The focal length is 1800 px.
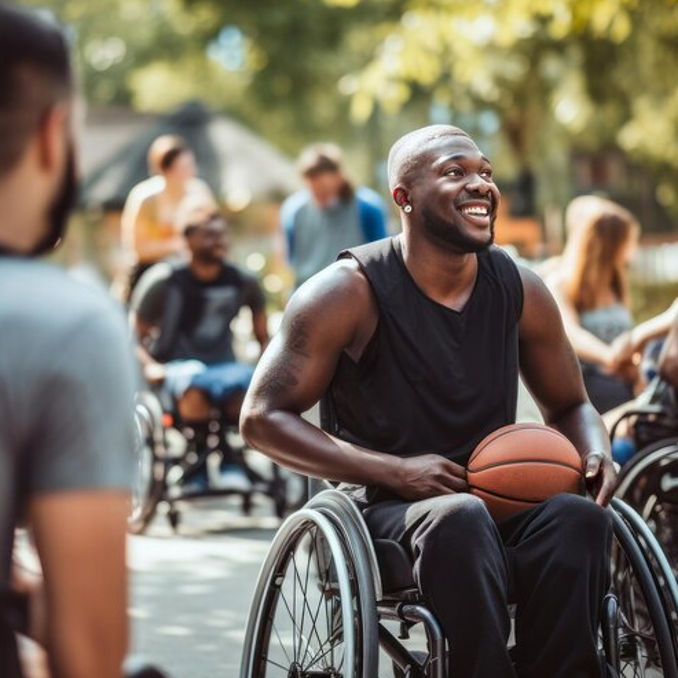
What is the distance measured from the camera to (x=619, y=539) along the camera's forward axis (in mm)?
4307

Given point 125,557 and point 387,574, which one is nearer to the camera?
point 125,557

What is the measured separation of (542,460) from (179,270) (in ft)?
19.1

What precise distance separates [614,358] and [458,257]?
3.41 metres

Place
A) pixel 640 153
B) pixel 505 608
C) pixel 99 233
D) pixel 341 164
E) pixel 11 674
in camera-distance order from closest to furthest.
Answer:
1. pixel 11 674
2. pixel 505 608
3. pixel 341 164
4. pixel 640 153
5. pixel 99 233

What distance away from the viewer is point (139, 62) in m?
42.2

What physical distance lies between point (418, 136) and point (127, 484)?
9.09 feet

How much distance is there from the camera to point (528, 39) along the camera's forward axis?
2138 cm

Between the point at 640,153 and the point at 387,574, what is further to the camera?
the point at 640,153

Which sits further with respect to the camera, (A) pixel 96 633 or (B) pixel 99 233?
(B) pixel 99 233

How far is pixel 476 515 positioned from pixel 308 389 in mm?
671

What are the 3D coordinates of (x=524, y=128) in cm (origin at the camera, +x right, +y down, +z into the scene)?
(301, -341, 2925)

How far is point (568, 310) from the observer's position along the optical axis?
873 centimetres

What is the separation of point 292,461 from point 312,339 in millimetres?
313

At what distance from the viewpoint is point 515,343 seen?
4.72 metres

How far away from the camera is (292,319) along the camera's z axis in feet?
15.1

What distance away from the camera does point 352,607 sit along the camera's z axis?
3945 millimetres

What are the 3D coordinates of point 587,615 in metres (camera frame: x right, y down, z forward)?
(0.55, 0.61, 4.02)

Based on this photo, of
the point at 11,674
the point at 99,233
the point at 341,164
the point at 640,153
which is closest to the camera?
the point at 11,674

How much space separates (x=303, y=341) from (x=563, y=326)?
2.40 ft

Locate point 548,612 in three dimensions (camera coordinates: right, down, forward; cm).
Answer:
(47, 61, 404)

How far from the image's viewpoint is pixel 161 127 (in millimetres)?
21854

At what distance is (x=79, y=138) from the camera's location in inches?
92.1
